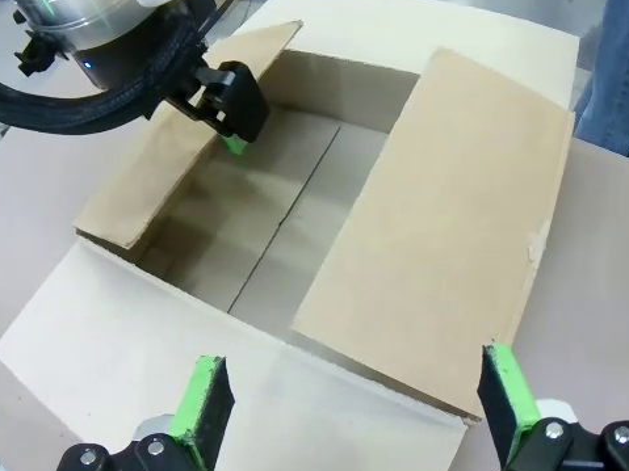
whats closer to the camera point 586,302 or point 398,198 Point 398,198
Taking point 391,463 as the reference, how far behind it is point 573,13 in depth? Approximately 132.9 cm
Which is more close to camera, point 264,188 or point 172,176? Point 172,176
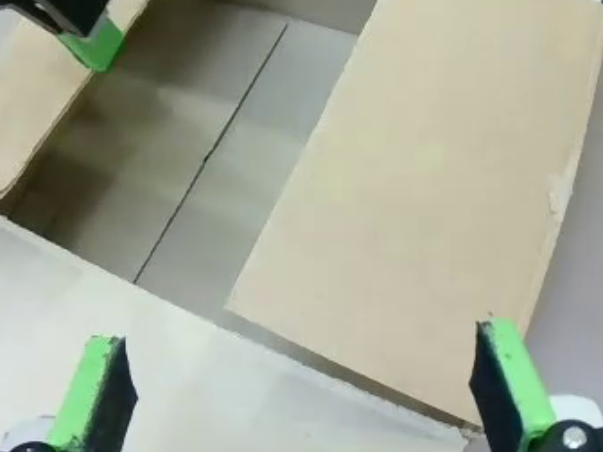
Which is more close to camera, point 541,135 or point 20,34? Point 541,135
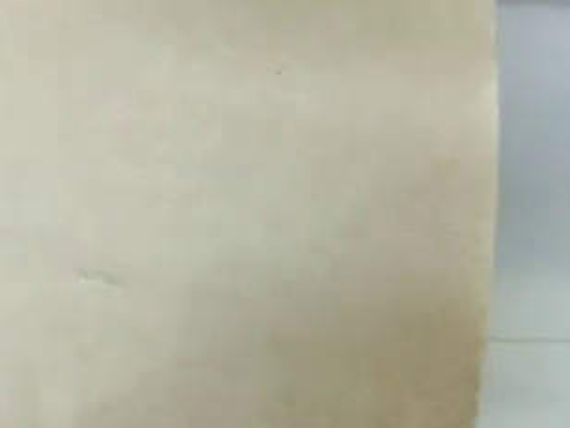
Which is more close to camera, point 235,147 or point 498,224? Point 235,147
